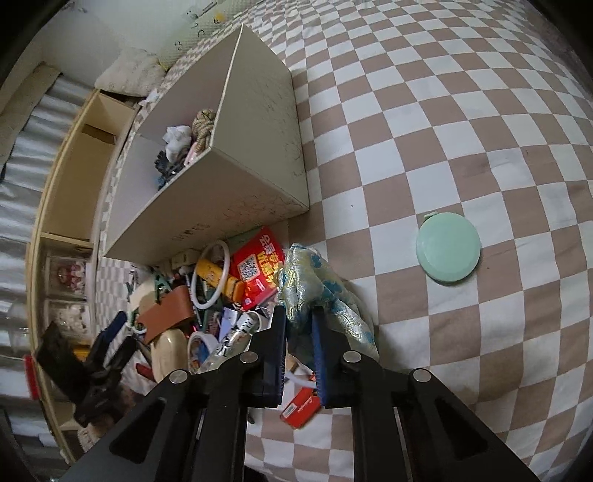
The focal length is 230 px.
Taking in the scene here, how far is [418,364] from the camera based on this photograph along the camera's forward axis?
13.7 centimetres

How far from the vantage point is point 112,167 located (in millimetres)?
682

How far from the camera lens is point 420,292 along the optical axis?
14.9 centimetres

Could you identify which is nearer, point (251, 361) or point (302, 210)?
point (251, 361)

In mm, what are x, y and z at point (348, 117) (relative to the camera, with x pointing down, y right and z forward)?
(-145, 52, 205)

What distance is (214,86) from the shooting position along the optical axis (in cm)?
28.0

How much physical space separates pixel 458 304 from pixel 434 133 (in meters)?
0.144

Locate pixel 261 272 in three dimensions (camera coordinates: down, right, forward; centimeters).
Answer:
(1.6, -3.5, 21.4)

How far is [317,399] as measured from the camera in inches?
6.37

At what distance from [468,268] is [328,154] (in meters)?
0.164

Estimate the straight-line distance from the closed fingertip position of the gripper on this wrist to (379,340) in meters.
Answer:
0.072

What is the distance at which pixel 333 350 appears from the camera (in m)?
0.082

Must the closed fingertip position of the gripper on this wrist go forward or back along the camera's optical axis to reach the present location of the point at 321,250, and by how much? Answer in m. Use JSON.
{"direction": "forward", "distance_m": 0.069}

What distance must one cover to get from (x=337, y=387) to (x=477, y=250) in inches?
5.19

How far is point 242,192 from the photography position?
0.165 metres

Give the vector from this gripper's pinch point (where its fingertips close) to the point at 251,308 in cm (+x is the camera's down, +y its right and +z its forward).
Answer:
(1.5, -4.7, 8.6)

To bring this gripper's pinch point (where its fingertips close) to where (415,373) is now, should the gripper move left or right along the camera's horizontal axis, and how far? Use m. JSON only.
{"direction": "right", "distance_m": 0.039}

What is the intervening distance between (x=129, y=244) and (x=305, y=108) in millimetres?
278

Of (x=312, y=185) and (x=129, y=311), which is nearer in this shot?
(x=312, y=185)

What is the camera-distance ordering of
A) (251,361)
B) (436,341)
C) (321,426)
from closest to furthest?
(251,361)
(436,341)
(321,426)

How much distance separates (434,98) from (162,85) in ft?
3.488

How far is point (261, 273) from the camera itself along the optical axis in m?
0.214

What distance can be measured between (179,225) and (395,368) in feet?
0.753

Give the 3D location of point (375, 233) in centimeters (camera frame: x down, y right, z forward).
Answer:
(-1.7, 6.1, 17.4)

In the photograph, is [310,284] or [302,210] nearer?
[310,284]

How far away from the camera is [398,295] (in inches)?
6.18

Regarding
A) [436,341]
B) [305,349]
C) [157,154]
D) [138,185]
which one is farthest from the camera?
[157,154]
